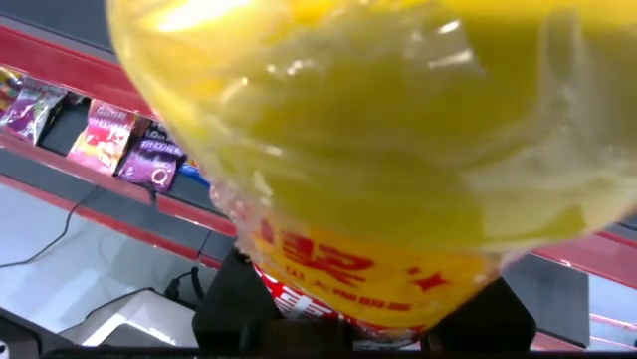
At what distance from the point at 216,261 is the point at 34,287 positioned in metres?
0.609

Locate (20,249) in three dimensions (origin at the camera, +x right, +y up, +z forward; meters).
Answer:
(-0.984, -0.225, 1.094)

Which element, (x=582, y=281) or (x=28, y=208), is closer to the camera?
(x=582, y=281)

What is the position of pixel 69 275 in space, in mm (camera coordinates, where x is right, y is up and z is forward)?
(-806, -306, 1070)

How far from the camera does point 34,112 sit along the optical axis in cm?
68.8

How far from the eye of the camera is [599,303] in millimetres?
1034

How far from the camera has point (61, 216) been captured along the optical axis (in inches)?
44.46

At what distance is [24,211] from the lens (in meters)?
1.132

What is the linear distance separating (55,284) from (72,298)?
76 mm

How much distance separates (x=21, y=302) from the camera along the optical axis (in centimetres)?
104.2

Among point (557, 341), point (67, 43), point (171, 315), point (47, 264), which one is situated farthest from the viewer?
point (47, 264)

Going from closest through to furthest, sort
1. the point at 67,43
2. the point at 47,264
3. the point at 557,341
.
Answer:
the point at 67,43 → the point at 557,341 → the point at 47,264

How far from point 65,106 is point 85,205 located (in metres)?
0.442

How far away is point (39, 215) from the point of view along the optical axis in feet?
3.704

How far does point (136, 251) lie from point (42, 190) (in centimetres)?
35.2

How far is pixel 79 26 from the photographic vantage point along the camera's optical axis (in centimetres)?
27.8

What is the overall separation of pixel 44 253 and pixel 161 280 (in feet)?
1.341

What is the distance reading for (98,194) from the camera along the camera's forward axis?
105.2cm

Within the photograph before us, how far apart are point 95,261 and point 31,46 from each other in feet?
3.348

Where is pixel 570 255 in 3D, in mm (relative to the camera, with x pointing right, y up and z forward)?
(204, -59, 262)

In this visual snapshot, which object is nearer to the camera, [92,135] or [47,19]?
[47,19]

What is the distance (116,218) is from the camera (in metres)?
1.035
